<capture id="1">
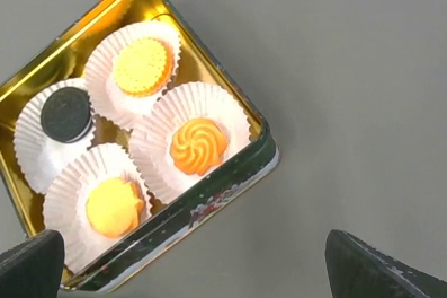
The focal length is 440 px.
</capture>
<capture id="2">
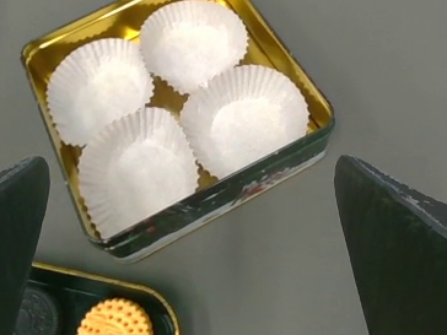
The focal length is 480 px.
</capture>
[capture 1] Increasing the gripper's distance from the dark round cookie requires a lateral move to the right.
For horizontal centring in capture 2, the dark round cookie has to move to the right.
